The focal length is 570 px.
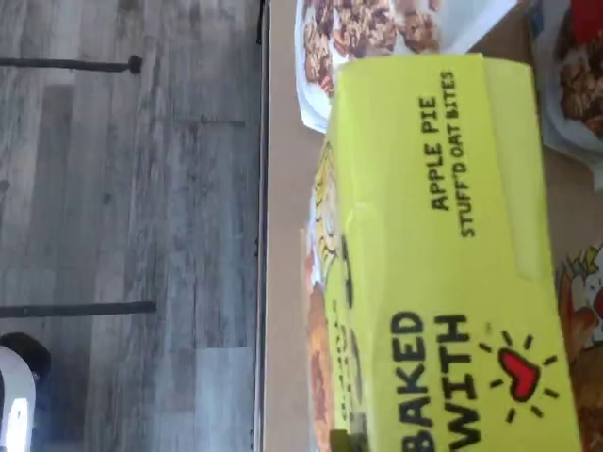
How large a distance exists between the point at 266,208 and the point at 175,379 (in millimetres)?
731

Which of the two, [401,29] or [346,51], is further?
[346,51]

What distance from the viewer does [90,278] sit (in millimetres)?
983

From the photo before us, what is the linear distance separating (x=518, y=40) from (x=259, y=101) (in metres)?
0.82

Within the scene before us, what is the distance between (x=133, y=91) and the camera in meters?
1.09

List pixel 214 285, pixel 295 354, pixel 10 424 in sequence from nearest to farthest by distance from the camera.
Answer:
pixel 295 354
pixel 10 424
pixel 214 285

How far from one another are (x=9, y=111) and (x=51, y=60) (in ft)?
0.41

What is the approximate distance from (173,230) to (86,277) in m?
0.17

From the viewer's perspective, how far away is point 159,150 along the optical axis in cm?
106.1

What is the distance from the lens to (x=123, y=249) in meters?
1.00

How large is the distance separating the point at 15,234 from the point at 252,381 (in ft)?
1.59

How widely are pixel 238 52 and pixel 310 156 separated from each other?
911 mm

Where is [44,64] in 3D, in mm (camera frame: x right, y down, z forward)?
(-504, -327, 1089)

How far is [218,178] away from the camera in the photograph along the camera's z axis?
1.06 meters

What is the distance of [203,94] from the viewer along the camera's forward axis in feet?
3.61

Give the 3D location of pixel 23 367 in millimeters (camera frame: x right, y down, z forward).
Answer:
(-348, 159, 694)

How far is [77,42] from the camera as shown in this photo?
3.634 feet

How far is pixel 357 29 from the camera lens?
0.22 m

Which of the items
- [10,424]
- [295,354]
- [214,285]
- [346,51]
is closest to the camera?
[346,51]

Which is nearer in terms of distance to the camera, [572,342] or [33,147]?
[572,342]

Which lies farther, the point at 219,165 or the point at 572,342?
the point at 219,165

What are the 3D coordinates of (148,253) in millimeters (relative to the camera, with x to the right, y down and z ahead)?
(-285, 31, 1005)

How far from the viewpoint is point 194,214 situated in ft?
3.39
